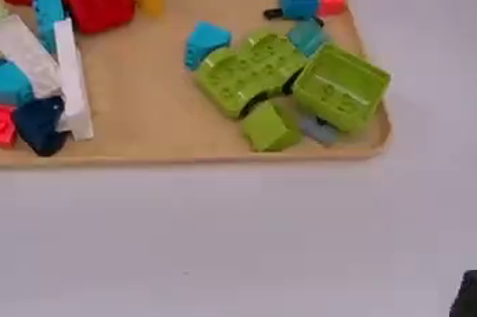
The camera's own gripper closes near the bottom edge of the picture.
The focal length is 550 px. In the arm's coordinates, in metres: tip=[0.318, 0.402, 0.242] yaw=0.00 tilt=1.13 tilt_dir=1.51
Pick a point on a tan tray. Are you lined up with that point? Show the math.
Tan tray: at (153, 118)
Going straight down, the gripper lands: below the picture
Offset right in the picture ≈ -0.007 m
Offset up in the picture ≈ 0.244 m
Picture right, in the arm's axes = (cos(yaw), sin(yaw)) = (cos(0.00), sin(0.00)) = (1.000, 0.000)
Picture up, in the arm's axes = (-sin(yaw), cos(yaw)) = (0.000, 1.000)
Move = offset right * picture right + offset up * picture up = -0.007 * (1.000, 0.000) + 0.244 * (0.000, 1.000) = (-0.007, 0.244) m
Target = tip + move = (0.318, 0.402) + (-0.007, 0.244) = (0.311, 0.646) m
Length of the move = sqrt((-0.007)^2 + 0.244^2) = 0.244 m
Lined up (within 0.02 m)? 0.244 >= 0.02, so no
